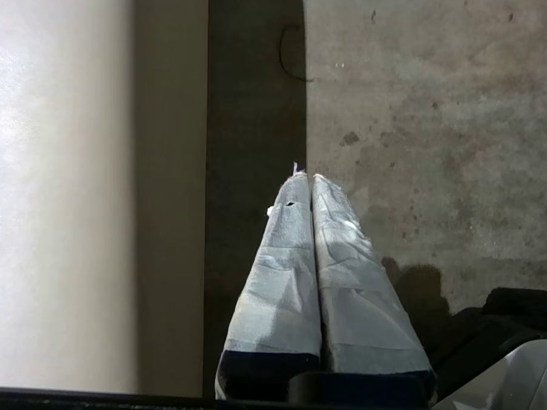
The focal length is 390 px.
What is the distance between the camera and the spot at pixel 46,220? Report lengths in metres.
~0.184 metres
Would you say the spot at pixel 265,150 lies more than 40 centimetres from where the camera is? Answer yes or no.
yes
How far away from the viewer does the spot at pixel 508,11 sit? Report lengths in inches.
~23.6 inches
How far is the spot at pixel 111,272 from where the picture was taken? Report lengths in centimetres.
~19.1 centimetres
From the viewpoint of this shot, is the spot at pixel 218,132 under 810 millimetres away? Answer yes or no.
yes
